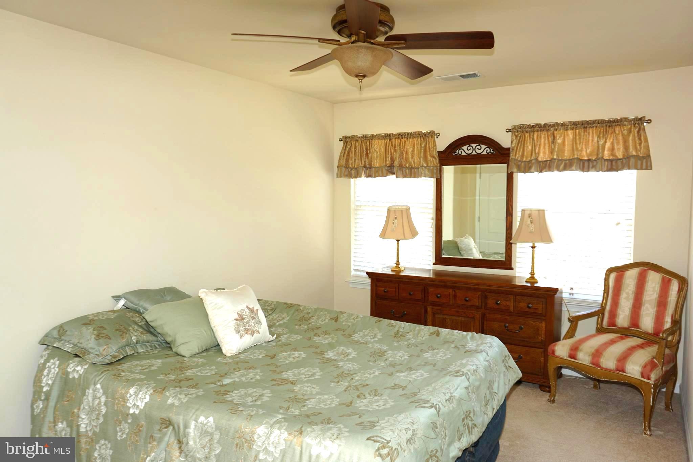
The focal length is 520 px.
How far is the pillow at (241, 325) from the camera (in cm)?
299.1
